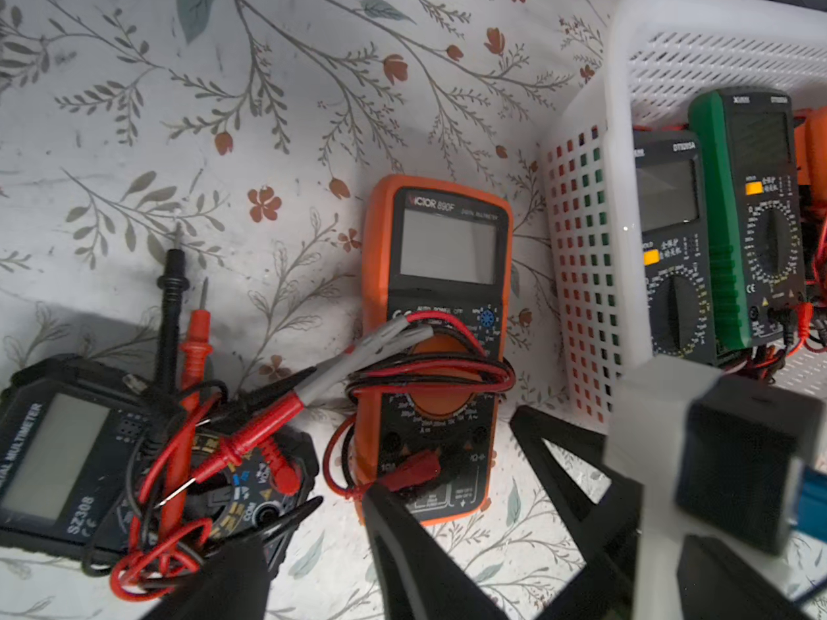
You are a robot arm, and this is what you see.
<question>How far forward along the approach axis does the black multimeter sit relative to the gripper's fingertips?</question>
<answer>0.060 m</answer>
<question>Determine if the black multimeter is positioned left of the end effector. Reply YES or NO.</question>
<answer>YES</answer>
